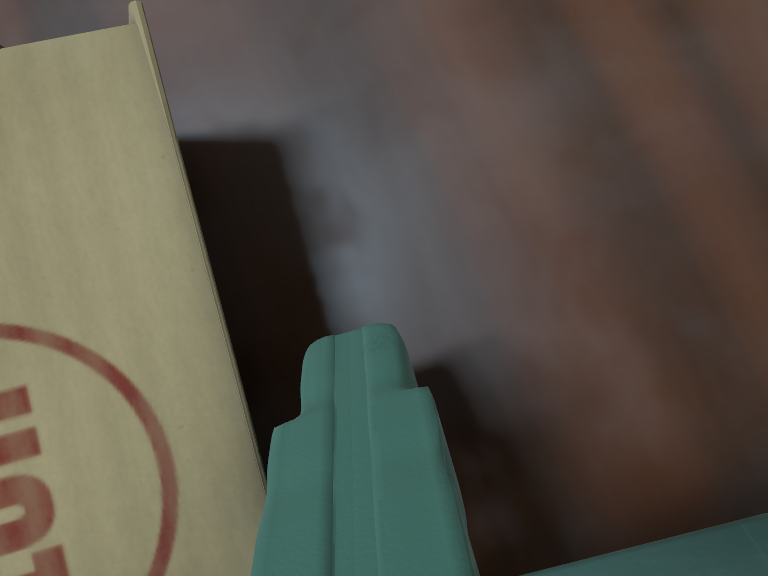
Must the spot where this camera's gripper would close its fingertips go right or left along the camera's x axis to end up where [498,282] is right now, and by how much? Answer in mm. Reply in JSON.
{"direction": "right", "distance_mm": 35}

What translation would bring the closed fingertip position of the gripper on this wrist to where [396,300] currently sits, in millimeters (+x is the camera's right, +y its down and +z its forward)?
(8, -14, 38)

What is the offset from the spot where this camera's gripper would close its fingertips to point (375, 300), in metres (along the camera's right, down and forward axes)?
(0.002, -0.014, 0.038)

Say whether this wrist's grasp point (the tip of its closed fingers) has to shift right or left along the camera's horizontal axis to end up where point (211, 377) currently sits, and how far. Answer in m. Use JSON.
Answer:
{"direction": "left", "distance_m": 0.027}

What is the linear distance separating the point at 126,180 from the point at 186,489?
0.06 meters

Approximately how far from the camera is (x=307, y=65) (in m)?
0.20

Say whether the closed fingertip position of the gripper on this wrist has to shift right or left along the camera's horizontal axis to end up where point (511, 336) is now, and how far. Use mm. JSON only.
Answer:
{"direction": "right", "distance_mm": 38}

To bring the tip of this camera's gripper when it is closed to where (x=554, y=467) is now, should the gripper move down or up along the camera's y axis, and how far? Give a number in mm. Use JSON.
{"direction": "down", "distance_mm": 28}

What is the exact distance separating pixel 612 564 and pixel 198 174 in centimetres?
16.4

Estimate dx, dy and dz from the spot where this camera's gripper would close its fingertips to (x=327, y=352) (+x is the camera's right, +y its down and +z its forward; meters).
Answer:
(-0.006, -0.005, -0.012)

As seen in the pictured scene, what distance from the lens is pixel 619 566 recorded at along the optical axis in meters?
0.06

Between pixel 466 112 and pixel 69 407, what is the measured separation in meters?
0.12

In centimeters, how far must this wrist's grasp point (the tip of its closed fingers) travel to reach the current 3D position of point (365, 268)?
4.5

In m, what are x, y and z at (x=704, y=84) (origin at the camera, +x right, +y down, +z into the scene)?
(0.084, -0.054, 0.189)

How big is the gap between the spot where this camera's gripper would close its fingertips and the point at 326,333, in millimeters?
40

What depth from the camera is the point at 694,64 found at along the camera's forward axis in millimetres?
189

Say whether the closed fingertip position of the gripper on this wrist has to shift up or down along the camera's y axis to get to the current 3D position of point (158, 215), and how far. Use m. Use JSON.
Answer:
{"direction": "up", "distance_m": 0.031}

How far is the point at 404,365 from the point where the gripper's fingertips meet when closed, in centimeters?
2.2

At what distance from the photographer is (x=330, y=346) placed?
14.2 centimetres

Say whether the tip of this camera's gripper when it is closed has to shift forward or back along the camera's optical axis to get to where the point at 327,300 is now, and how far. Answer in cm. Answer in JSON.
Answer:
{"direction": "forward", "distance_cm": 3.9}
